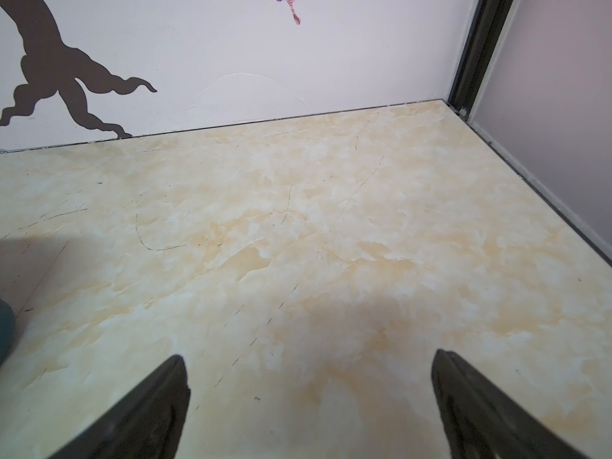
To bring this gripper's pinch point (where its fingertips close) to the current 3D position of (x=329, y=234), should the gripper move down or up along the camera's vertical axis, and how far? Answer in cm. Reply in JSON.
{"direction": "up", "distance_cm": 4.4}

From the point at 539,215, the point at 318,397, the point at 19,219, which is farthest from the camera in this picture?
the point at 19,219

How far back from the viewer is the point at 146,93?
1.278ft

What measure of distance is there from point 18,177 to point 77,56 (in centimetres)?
17.2

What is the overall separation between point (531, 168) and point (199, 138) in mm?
450

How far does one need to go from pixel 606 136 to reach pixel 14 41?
2.305ft

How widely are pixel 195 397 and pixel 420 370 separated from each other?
0.142 metres

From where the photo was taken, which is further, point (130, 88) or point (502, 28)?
point (130, 88)

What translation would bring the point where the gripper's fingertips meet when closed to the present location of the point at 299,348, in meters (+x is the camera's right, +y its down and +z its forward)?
(-0.007, 0.028, 0.081)

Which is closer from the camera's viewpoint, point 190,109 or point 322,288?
point 322,288

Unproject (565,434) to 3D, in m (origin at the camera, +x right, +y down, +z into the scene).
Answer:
(0.139, 0.102, 0.137)

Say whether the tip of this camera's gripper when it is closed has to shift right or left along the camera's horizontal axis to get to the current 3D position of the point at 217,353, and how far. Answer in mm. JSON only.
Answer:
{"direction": "left", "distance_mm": 64}

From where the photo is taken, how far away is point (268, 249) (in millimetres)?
234

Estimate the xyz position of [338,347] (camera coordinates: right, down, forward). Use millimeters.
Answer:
(22, 74, 176)

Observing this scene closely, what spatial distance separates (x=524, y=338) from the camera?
0.169m

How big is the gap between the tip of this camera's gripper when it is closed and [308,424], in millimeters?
78

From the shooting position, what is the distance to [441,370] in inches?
4.11

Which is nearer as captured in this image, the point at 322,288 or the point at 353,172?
the point at 322,288

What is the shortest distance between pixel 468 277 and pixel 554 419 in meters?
0.086

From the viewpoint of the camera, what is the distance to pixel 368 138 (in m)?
0.337

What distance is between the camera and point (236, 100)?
40.6cm

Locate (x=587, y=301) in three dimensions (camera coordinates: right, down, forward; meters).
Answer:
(0.201, 0.048, 0.180)

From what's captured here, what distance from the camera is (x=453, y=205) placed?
0.815 ft

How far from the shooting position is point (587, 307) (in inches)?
6.98

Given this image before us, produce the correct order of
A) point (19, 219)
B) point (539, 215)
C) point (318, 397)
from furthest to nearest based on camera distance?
1. point (19, 219)
2. point (539, 215)
3. point (318, 397)

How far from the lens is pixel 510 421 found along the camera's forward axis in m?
0.064
